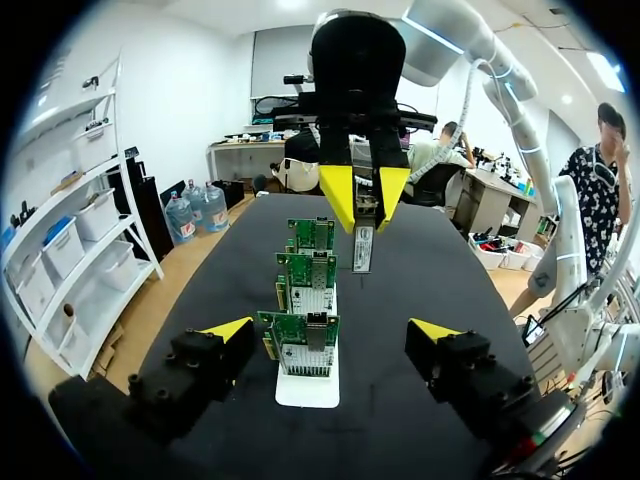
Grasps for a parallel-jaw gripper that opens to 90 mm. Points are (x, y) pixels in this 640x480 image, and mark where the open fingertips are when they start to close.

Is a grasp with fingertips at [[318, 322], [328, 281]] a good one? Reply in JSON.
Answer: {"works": false, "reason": "finger_hits_object"}

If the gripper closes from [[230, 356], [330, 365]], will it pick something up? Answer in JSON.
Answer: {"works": false, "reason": "misses"}

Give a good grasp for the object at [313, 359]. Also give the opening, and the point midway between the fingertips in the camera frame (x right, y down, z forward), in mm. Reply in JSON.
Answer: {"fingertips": [[255, 341], [342, 330]], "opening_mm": 75, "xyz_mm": [-25, 77, 162]}

